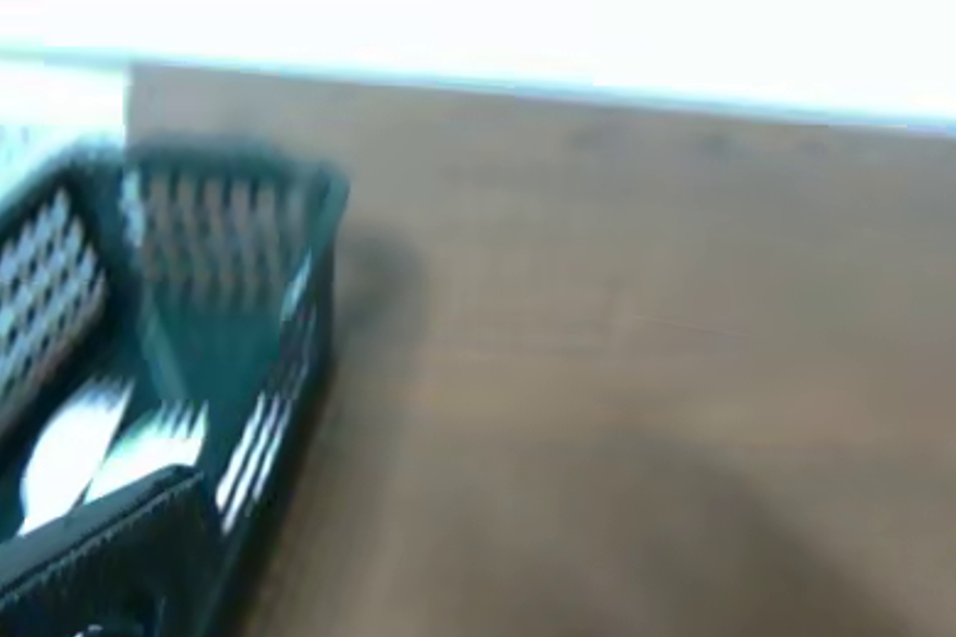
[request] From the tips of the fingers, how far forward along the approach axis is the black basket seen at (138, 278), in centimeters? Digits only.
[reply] 25.6
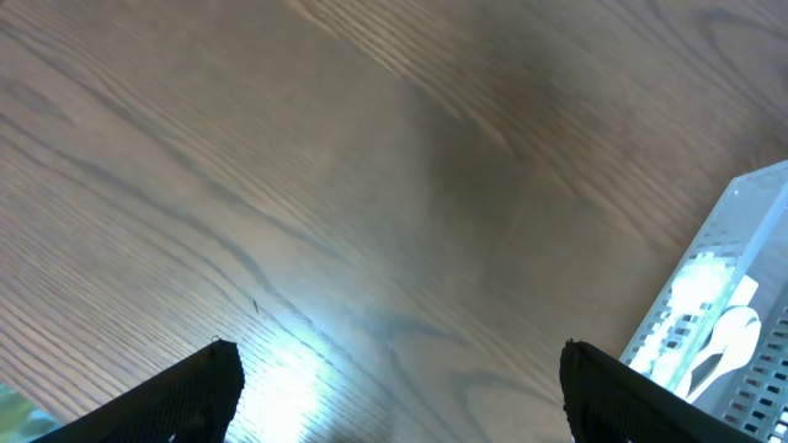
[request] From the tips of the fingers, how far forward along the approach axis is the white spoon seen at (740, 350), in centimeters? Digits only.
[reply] 21.3
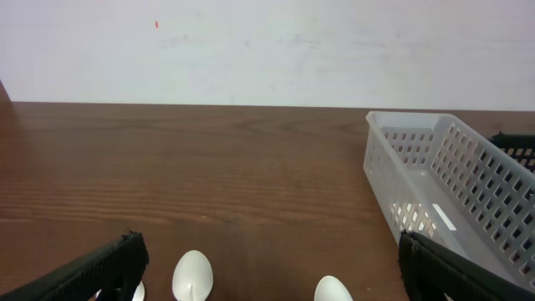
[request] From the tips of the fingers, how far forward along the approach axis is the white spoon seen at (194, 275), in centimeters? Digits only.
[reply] 10.8
